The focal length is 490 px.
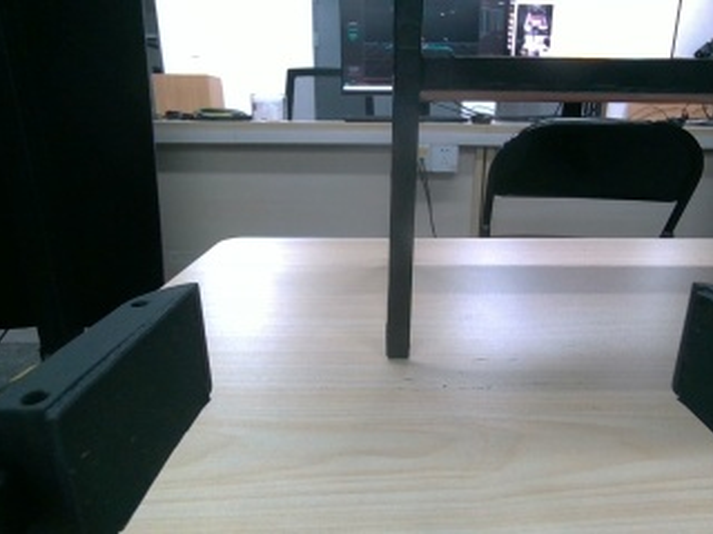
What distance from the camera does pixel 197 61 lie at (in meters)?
3.792

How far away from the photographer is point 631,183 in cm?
91.8

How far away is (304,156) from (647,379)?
126.3 centimetres

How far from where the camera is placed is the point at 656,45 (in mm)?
1601

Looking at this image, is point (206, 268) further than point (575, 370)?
Yes

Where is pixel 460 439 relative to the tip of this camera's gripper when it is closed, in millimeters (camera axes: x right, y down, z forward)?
(33, 77, 120)

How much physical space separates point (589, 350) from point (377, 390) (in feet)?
0.489

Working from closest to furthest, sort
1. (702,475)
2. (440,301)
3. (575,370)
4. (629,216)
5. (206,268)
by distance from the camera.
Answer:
1. (702,475)
2. (575,370)
3. (440,301)
4. (206,268)
5. (629,216)

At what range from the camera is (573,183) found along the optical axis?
940mm

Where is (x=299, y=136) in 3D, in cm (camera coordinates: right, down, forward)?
(-15.9, -37.2, 139.8)

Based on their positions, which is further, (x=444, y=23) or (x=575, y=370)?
(x=444, y=23)

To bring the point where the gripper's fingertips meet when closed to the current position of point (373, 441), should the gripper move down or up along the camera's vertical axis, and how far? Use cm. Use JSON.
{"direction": "down", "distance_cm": 7.7}

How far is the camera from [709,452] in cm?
21.2

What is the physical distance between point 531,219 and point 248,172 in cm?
85.4

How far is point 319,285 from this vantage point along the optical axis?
17.93 inches

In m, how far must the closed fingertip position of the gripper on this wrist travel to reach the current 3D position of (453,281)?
0.349

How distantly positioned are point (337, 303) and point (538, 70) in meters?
0.233

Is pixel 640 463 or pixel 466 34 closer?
pixel 640 463

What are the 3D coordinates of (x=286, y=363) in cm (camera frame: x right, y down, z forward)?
(-4.4, 6.2, 31.3)

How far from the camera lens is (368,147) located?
1413mm

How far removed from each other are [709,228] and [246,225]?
142.2 cm

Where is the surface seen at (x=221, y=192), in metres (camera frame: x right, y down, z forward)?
(-0.396, -0.221, 1.469)

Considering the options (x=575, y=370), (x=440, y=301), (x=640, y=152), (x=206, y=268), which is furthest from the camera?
(x=640, y=152)

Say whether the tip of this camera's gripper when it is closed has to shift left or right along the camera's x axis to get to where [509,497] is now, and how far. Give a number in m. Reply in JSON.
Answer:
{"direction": "right", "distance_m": 0.045}

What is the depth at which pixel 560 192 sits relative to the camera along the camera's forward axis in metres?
0.954

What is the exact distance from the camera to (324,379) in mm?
293

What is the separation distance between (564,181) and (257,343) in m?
0.803
